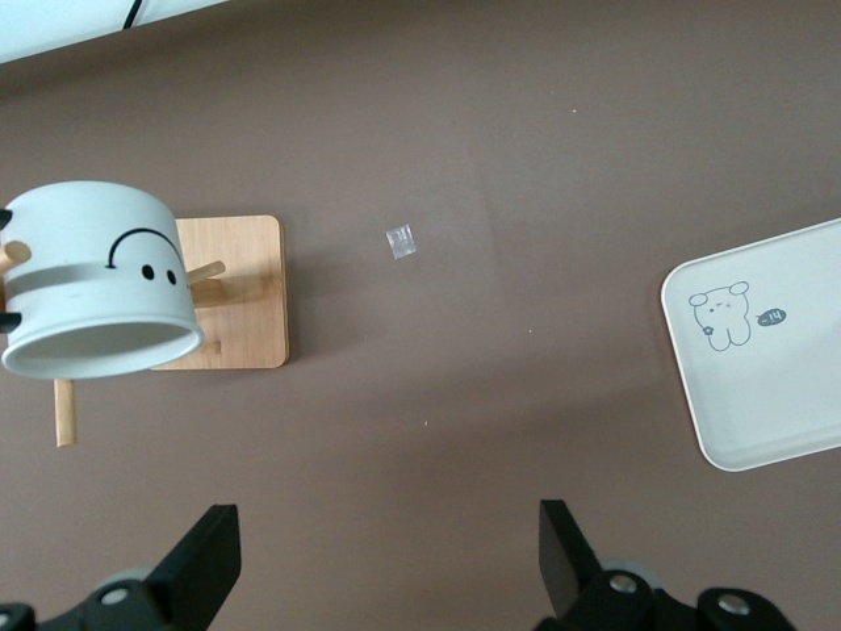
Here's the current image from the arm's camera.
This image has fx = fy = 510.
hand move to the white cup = Left by 15.0 centimetres, up by 6.6 centimetres, forward by 9.1 centimetres.
